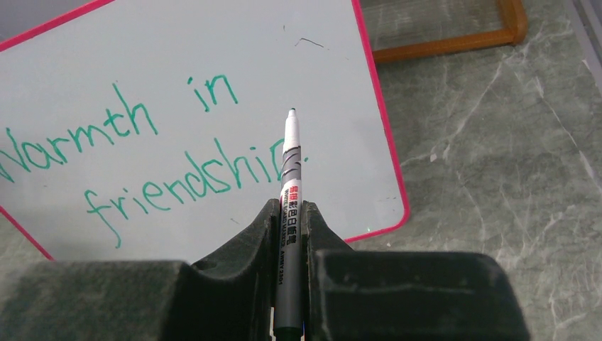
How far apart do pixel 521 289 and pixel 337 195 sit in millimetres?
209

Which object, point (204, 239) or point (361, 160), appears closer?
point (361, 160)

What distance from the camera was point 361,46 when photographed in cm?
25.1

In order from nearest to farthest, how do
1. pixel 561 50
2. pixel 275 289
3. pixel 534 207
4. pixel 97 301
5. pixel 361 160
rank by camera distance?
1. pixel 97 301
2. pixel 275 289
3. pixel 361 160
4. pixel 534 207
5. pixel 561 50

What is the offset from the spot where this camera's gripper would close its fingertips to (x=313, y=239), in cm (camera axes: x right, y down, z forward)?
(0.8, 0.3, -5.4)

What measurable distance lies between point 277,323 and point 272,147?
0.702 feet

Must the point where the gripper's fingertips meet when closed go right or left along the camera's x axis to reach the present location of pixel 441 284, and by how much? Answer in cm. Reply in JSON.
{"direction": "right", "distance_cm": 2.0}

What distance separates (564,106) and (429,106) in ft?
0.500

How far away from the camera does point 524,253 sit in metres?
0.320

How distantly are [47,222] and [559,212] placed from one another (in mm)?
557

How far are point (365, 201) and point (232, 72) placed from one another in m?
0.181

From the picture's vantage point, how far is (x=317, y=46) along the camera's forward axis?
25.2 cm

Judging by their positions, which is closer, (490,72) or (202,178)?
(202,178)

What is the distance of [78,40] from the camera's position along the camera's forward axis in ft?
0.821

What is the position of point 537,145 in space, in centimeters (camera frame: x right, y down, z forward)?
(27.1, -2.8, 35.7)

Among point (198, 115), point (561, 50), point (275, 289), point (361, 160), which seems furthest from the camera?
point (561, 50)

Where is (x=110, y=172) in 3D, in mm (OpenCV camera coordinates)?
(-197, 4, 307)

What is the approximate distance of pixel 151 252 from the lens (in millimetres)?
354

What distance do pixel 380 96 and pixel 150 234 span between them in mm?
284

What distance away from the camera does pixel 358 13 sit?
0.240 m

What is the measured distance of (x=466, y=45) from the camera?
0.419 metres

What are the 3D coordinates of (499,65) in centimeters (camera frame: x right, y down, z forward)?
(25.7, -13.9, 40.8)

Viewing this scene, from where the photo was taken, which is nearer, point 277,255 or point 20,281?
point 20,281

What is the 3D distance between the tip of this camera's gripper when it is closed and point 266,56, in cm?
15.7

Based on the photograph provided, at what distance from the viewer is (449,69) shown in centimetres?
42.5

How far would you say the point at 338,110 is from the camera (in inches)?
10.92

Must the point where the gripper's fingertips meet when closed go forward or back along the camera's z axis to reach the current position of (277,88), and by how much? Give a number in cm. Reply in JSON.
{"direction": "forward", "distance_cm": 11.9}
